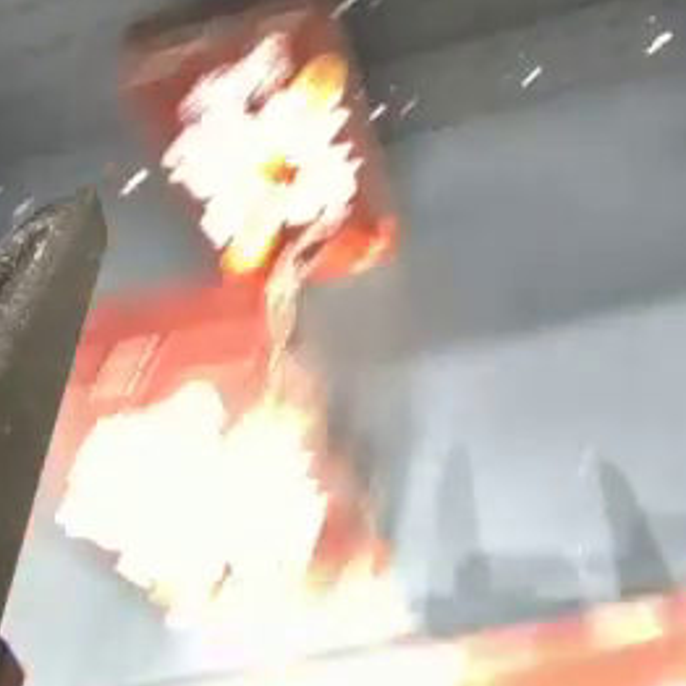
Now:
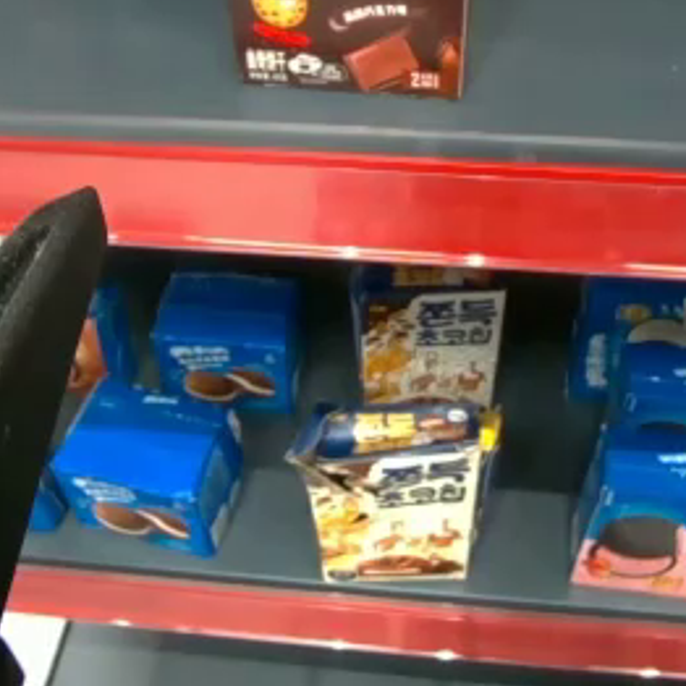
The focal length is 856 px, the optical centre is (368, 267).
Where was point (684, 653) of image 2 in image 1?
out of view
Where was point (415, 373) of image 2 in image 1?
hidden
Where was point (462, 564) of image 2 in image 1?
out of view
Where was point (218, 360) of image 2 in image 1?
hidden
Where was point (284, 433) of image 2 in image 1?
hidden
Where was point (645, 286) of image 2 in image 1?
hidden
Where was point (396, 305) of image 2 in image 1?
hidden
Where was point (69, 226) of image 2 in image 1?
on the gripper
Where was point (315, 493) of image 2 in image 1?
out of view
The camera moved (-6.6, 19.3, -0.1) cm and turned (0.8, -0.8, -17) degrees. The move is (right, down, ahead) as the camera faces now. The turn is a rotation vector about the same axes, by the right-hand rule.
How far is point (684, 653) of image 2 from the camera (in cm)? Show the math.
Match in image 1: out of view, so can't triangulate
Depth ≈ 60.4 cm
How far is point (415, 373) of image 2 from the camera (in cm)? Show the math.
Match in image 1: hidden, so can't triangulate
Depth ≈ 65.7 cm
